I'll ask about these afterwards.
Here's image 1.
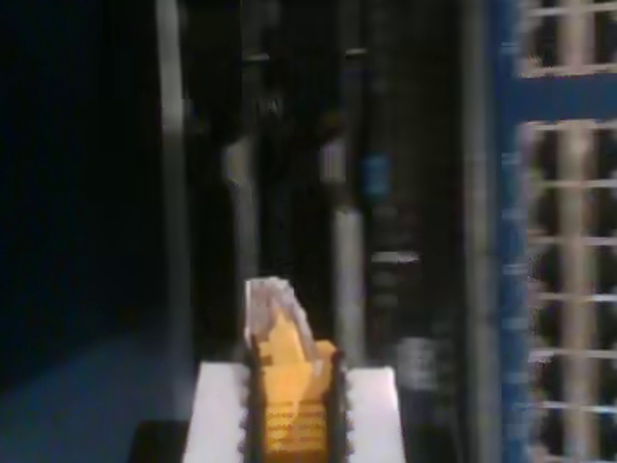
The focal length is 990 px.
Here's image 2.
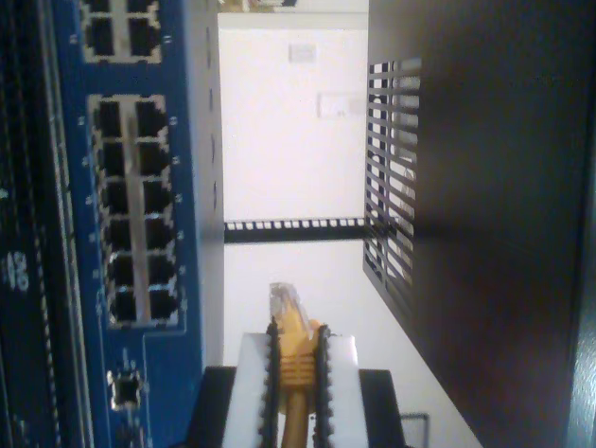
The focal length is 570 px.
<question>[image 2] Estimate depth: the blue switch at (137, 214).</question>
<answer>213 mm</answer>
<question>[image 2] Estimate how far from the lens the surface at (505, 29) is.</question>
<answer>291 mm</answer>
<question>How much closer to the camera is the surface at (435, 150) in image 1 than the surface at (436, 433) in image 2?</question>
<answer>2633 mm</answer>
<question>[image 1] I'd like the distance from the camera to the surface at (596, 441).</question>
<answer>252 mm</answer>
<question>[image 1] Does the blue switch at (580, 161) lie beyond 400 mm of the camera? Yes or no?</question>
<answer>no</answer>
